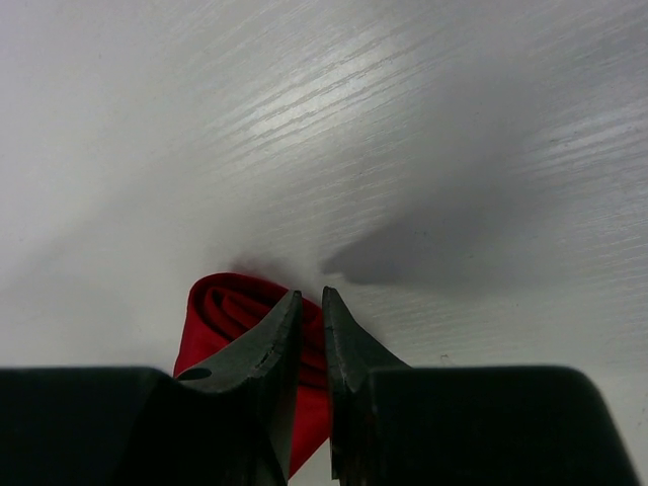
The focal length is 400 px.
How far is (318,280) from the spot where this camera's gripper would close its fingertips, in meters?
0.013

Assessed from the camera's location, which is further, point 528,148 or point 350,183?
point 350,183

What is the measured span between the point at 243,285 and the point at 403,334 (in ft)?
0.220

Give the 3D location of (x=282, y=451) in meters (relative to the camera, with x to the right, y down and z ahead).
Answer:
(-0.010, 0.049, 0.095)

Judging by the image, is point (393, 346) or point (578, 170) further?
point (393, 346)

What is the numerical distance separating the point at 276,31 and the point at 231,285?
0.094m

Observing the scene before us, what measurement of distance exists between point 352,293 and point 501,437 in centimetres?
12.8

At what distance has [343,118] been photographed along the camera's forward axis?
0.123 meters

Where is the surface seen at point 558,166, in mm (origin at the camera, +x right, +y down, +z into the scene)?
(63, -22, 108)

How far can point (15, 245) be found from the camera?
0.755ft

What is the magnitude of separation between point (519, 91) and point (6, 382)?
0.115 m

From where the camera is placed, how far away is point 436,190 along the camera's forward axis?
12.4cm

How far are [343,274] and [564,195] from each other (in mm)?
78

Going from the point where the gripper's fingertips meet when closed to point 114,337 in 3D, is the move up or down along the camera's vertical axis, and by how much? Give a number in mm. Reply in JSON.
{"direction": "down", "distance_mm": 37}

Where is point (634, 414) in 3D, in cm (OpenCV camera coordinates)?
(10.8, 5.9, 13.9)

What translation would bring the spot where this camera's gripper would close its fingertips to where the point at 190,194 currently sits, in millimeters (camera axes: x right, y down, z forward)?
(-49, -40, 12)

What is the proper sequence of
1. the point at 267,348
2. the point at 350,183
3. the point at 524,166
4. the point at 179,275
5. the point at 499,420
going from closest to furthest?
the point at 499,420 → the point at 267,348 → the point at 524,166 → the point at 350,183 → the point at 179,275

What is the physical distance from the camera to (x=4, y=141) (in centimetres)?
18.5

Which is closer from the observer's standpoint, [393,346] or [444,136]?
[444,136]

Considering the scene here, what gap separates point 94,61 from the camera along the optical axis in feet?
0.472

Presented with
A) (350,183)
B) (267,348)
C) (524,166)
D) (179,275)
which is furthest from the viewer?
(179,275)

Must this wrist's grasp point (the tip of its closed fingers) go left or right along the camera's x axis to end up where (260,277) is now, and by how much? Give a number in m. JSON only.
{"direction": "left", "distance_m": 0.023}

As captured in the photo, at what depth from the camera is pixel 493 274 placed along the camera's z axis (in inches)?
5.17

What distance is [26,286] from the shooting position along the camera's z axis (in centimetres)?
25.1

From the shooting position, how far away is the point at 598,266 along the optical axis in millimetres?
117

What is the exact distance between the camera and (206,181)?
155 millimetres

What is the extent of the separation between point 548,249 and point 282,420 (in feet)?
0.299
